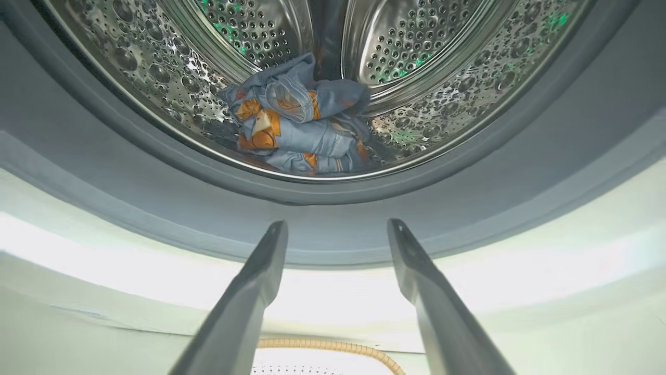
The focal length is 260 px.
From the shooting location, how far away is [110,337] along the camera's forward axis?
30.9cm

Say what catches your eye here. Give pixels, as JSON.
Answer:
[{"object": "grey rubber gasket", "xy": [156, 192]}, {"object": "steel drum", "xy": [442, 51]}, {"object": "clothes", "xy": [296, 124]}]
